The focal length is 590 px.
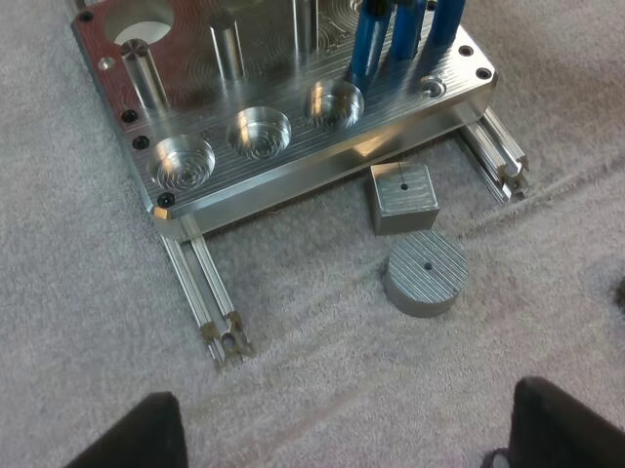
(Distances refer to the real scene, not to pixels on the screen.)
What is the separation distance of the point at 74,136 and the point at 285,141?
0.174 metres

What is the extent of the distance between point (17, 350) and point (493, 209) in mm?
327

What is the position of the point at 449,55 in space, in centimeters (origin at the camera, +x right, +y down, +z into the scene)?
(8.5, -12.9, 40.6)

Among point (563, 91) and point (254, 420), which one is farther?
point (563, 91)

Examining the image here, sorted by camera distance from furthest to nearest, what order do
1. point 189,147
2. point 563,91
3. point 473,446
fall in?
point 563,91 > point 189,147 > point 473,446

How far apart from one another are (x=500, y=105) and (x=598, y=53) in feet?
0.329

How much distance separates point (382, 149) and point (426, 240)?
0.070 metres

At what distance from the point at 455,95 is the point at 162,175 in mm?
195

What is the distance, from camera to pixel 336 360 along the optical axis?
373 millimetres

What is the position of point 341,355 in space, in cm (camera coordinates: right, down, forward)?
(1.0, 7.0, 37.4)

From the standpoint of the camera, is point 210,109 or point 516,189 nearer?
point 210,109

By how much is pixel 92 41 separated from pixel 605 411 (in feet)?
1.341

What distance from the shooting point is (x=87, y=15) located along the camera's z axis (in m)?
0.419

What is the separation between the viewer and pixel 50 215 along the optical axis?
0.414 meters

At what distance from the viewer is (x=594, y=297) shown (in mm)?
393

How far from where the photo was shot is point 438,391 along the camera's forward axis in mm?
365

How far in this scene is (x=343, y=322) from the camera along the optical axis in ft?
1.258

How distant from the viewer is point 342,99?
39.3 centimetres

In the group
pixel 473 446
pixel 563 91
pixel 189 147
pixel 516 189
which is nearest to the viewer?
pixel 473 446

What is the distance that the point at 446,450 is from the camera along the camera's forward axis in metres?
0.350

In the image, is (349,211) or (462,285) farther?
(349,211)

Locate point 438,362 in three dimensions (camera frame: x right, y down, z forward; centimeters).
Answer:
(7.1, 7.4, 37.3)

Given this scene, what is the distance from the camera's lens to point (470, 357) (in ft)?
1.229
